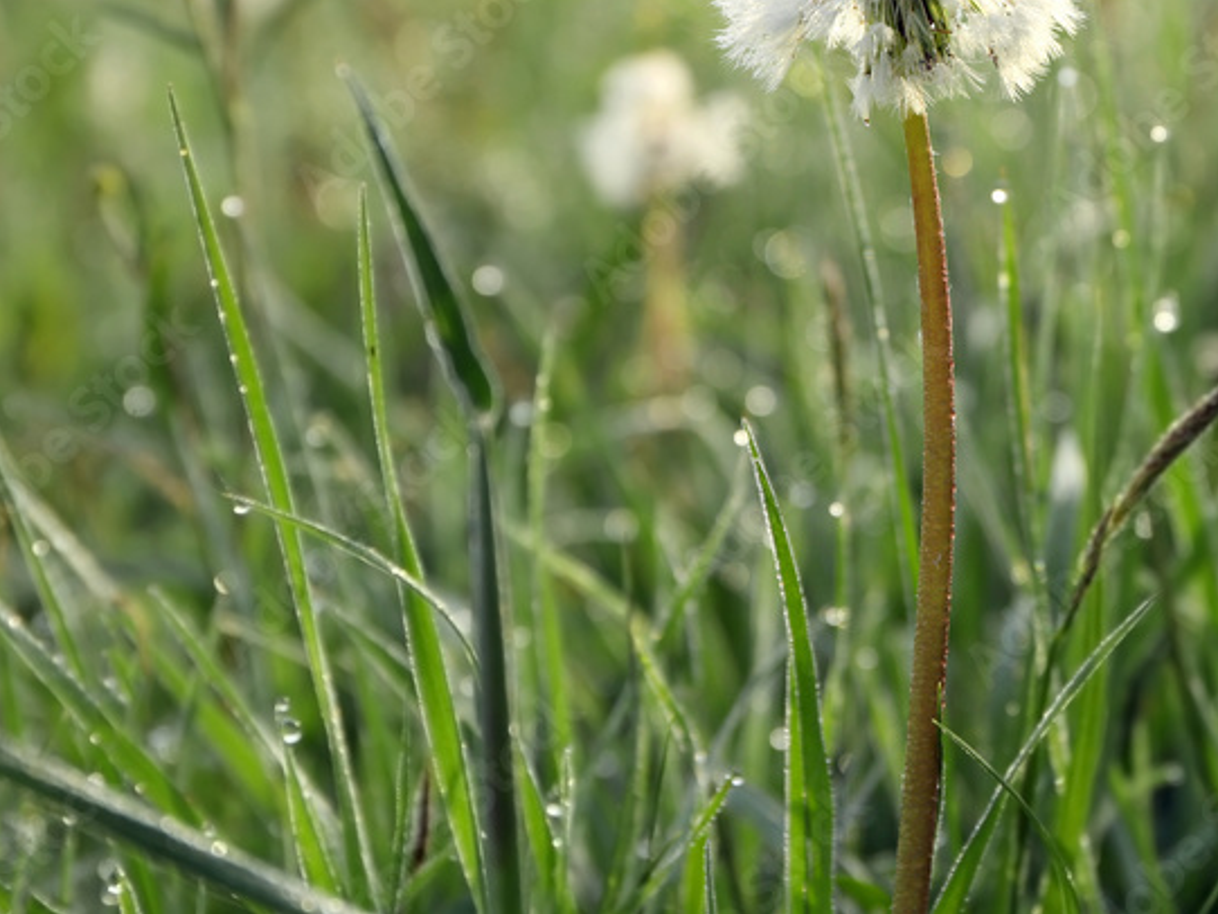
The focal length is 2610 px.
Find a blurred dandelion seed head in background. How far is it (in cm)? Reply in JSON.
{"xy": [658, 133], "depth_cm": 64.4}
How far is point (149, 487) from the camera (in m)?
0.60
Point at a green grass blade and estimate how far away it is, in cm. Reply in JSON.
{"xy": [419, 613], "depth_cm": 32.5}
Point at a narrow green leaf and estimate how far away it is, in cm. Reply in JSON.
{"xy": [282, 505], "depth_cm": 33.9}
